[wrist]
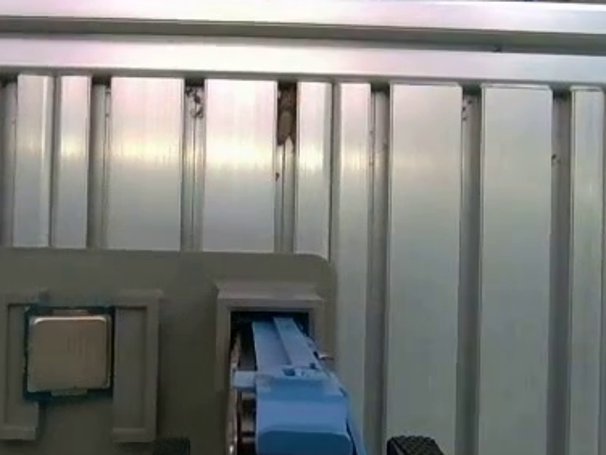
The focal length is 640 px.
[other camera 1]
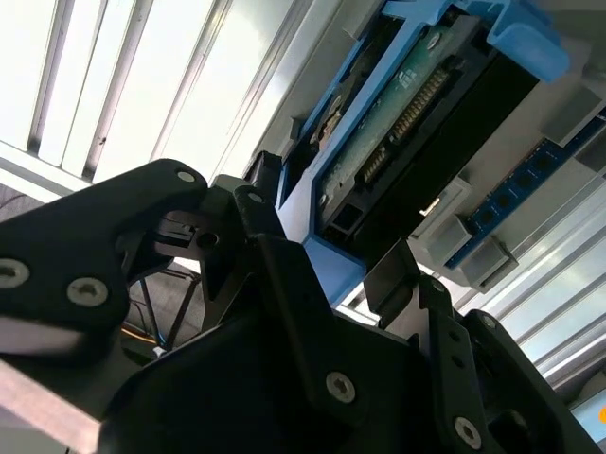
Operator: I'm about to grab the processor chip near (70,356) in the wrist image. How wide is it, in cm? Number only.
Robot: 3
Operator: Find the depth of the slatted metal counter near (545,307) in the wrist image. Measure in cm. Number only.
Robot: 28
